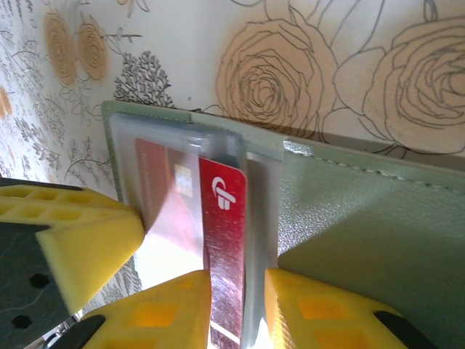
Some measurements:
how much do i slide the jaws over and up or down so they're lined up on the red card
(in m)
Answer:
Needs 0.005 metres to the left and 0.013 metres up to point at the red card.
